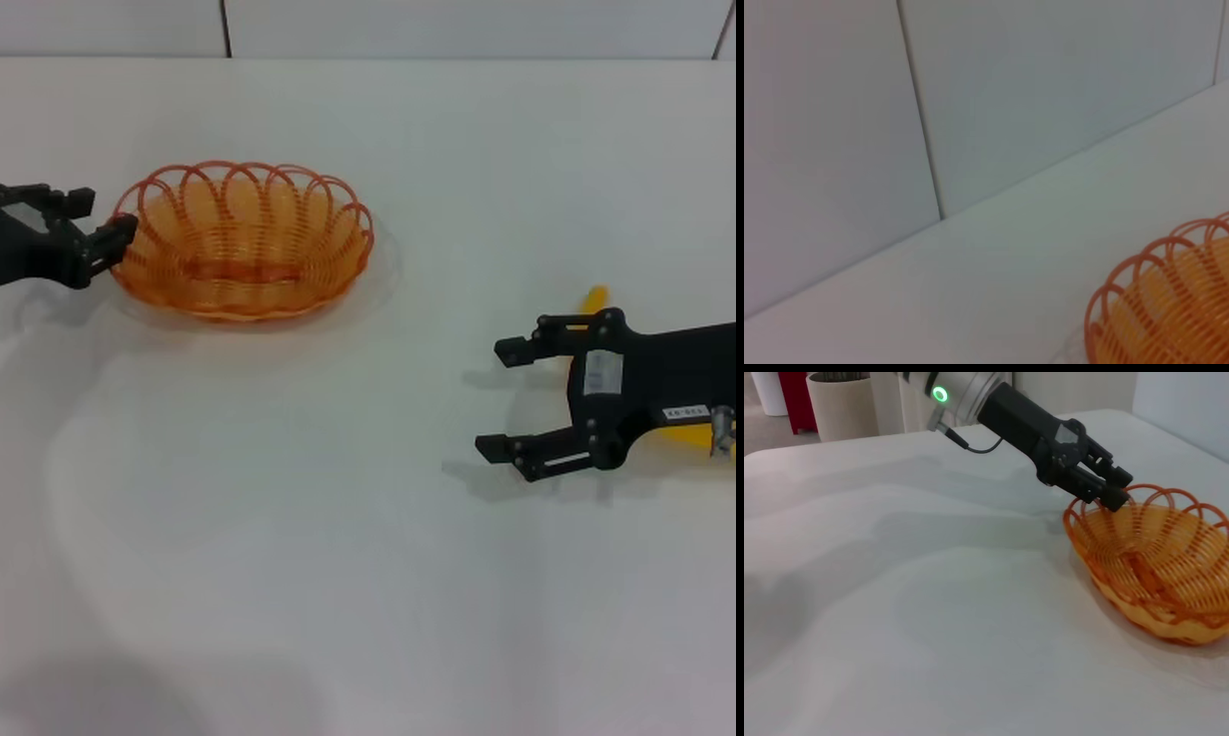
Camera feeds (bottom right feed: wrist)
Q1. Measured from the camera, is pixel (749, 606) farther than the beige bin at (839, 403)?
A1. no

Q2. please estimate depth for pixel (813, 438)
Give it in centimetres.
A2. 247.0 centimetres

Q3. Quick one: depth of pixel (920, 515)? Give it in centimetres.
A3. 46.7 centimetres

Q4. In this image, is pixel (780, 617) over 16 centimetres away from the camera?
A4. yes

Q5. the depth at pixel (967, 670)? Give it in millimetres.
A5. 290 millimetres

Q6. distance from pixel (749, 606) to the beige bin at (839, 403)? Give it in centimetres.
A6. 175.2 centimetres

